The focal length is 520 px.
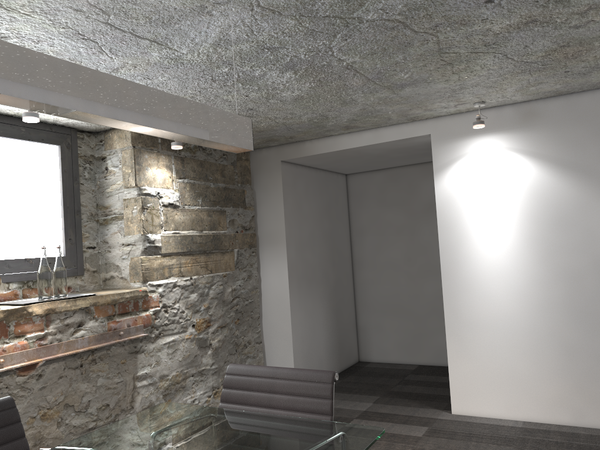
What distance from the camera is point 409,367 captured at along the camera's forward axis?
5.15 meters

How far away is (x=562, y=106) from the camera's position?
3392 mm

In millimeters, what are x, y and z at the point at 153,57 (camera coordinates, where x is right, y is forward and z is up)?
(-644, 2288, 736)

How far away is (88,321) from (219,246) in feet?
4.25

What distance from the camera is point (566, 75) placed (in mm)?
2983

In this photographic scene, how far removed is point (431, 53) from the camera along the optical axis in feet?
8.09

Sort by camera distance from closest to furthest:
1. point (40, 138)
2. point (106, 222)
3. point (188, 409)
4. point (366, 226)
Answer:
point (188, 409) → point (40, 138) → point (106, 222) → point (366, 226)

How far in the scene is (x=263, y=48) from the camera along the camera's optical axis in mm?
2280

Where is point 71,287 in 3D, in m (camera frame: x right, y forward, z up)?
(-1.46, 3.32, -0.40)

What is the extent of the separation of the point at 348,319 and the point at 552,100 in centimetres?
292

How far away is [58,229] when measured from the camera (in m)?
3.29

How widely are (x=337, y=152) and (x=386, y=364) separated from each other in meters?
2.36

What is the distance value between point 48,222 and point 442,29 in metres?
2.53

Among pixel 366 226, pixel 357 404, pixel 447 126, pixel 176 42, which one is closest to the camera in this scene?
pixel 176 42

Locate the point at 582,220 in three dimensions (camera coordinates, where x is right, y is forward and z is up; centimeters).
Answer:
(182, 334, 3)

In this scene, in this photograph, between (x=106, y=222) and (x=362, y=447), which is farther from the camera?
(x=106, y=222)

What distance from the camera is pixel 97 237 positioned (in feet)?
11.5

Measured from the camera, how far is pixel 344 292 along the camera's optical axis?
5362 mm

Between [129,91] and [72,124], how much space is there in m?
2.26

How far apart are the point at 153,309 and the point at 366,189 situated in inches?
112

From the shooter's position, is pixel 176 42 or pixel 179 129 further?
pixel 176 42

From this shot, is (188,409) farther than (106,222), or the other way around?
(106,222)

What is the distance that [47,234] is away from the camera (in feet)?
10.6
